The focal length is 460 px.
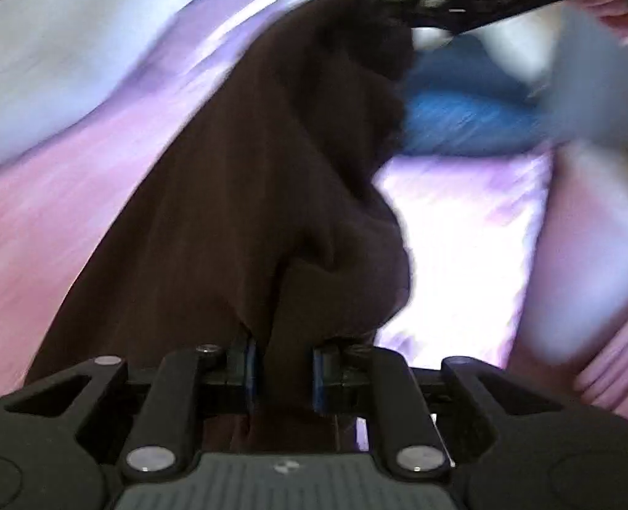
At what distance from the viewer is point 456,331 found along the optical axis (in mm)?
566

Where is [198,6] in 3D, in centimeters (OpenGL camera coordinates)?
(-26.7, 57.8, -94.4)

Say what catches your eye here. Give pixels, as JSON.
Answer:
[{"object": "dark brown garment", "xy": [258, 193]}]

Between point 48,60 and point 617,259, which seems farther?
point 617,259

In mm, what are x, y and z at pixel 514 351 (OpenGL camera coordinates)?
(601, -295, -1276)

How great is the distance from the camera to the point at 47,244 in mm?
574

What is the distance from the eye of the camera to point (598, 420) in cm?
6.7

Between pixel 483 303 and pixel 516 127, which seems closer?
pixel 483 303

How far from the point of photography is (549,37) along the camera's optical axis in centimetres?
100.0

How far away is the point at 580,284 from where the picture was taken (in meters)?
1.083

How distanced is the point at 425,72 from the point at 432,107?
71mm

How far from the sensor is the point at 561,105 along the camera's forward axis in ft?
3.439

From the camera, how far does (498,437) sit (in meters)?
0.066

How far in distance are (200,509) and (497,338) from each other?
1.888ft

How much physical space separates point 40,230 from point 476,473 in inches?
26.83

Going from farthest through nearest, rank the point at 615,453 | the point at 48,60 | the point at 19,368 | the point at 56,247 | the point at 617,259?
1. the point at 617,259
2. the point at 48,60
3. the point at 56,247
4. the point at 19,368
5. the point at 615,453

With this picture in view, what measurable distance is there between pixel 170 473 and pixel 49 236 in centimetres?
63.9

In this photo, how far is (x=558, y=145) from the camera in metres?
1.025
